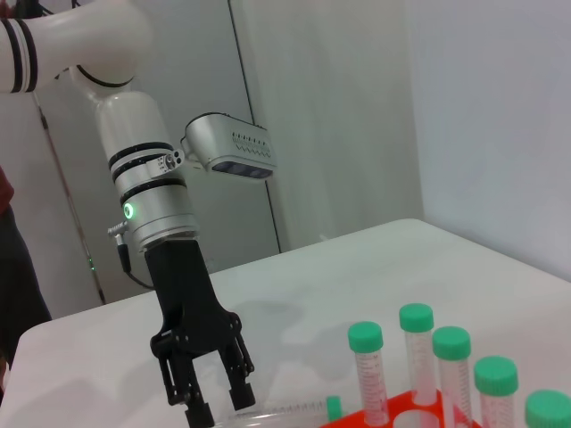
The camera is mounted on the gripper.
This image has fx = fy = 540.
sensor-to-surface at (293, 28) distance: 1275 millimetres.
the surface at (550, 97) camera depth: 558 millimetres.
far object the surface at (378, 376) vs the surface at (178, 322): The surface at (178, 322).
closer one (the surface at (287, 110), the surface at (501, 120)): The surface at (501, 120).
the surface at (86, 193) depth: 1714 millimetres.
